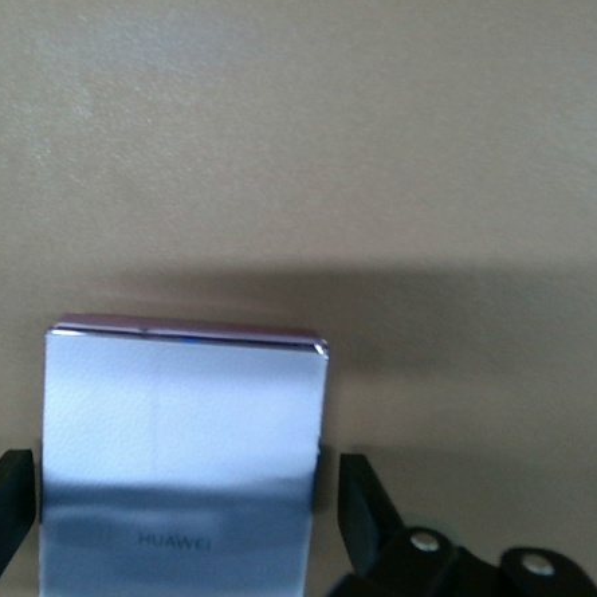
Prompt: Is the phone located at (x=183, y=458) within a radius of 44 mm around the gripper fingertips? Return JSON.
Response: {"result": true}

